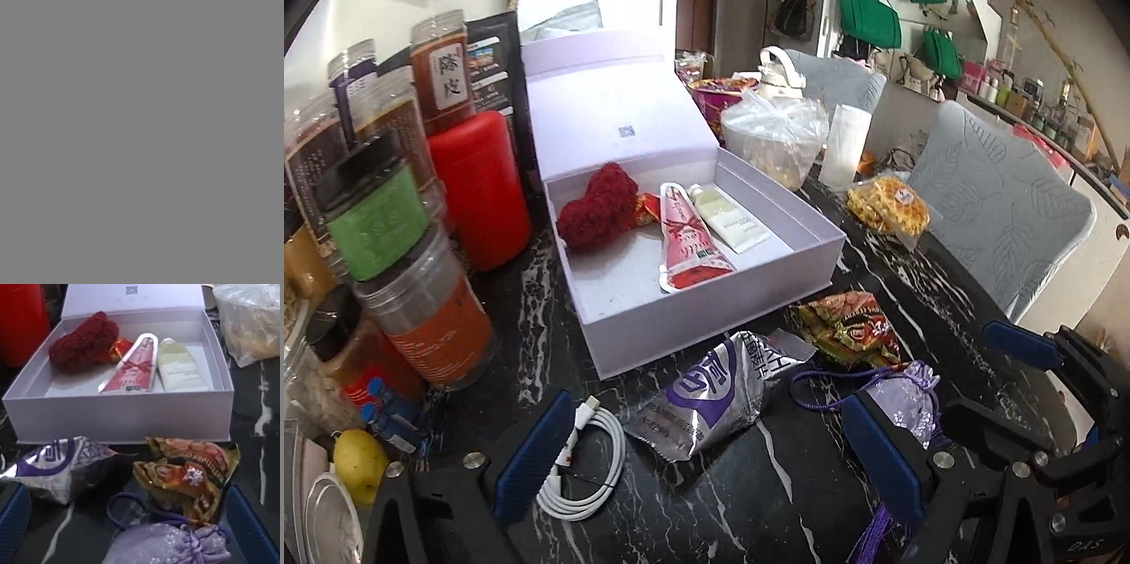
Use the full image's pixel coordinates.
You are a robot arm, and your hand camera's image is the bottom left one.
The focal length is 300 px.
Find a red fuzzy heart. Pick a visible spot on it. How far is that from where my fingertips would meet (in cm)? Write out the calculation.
Where the fingertips would meet: at (131, 486), depth ≈ 12.9 cm
Red fuzzy heart: at (84, 344), depth ≈ 37.5 cm
Forward = object depth - fingertip depth = 37.5 - 12.9 = 24.6 cm
Right of the fingertips ≈ -5.7 cm
Down from the fingertips ≈ -11.2 cm
Straight-line distance = √(forward² + right² + down²) = √(24.6² + (-5.7)² + (-11.2)²) = 27.6 cm
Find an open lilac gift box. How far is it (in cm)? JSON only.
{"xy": [121, 417], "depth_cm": 27.5}
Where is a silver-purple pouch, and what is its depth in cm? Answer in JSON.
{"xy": [62, 468], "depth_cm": 23.9}
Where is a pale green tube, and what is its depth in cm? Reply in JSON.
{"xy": [179, 368], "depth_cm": 36.8}
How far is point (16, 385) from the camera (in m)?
0.31
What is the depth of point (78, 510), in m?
0.23
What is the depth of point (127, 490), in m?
0.25
